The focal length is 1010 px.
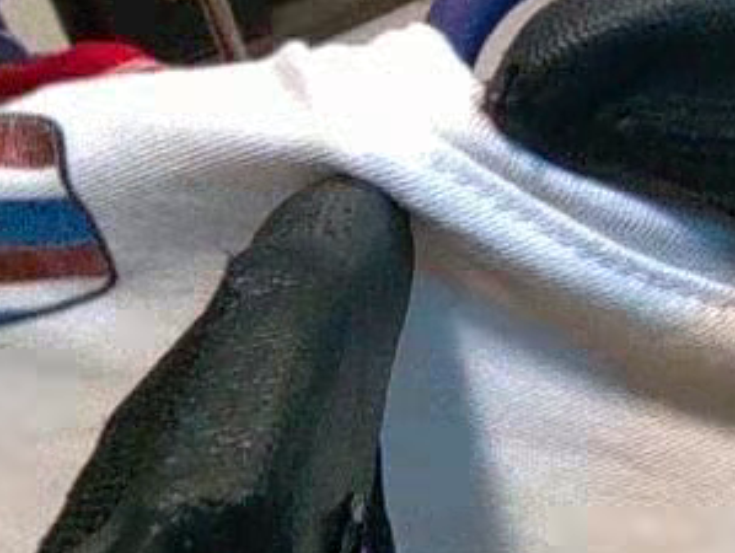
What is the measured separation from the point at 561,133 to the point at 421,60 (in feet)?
0.071

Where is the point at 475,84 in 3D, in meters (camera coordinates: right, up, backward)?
(0.011, 0.020, -0.105)

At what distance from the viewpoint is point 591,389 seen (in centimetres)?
11.2

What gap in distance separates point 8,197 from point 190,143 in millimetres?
24

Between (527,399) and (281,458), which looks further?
(527,399)

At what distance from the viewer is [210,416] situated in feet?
0.225

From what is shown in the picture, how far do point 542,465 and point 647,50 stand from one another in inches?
2.07

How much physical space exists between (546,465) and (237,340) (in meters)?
0.057

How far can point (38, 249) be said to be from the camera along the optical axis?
122 millimetres

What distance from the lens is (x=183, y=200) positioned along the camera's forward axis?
0.371ft

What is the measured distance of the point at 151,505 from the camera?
0.209ft

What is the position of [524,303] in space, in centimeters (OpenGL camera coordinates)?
(1.7, -0.3, -10.8)

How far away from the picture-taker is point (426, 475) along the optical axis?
12.4cm

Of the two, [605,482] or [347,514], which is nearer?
[347,514]

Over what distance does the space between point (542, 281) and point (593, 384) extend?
16 mm

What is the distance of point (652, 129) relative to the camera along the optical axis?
0.093 metres

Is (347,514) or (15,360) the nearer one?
(347,514)

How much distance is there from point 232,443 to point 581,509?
0.066 meters

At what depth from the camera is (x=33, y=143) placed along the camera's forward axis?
12.0 cm

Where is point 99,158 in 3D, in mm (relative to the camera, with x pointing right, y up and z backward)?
(-29, 13, -116)

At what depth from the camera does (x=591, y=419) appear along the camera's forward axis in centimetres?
11.4
